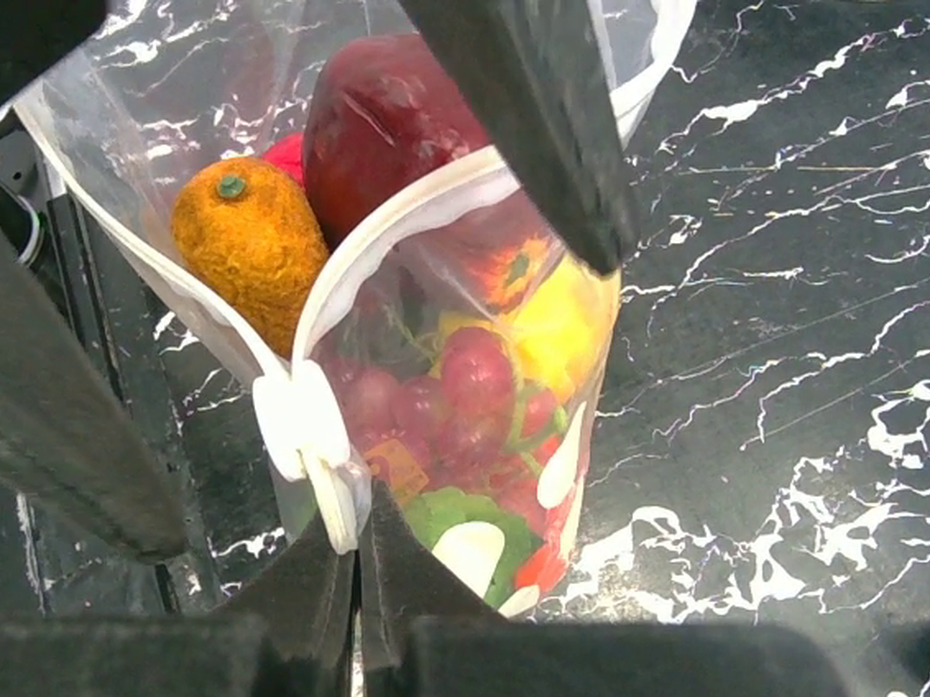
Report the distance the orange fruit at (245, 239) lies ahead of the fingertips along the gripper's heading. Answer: about 0.072 m
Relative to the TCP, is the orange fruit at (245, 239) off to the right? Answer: no
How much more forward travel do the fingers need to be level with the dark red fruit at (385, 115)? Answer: about 0.094 m
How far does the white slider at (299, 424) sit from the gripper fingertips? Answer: about 0.048 m
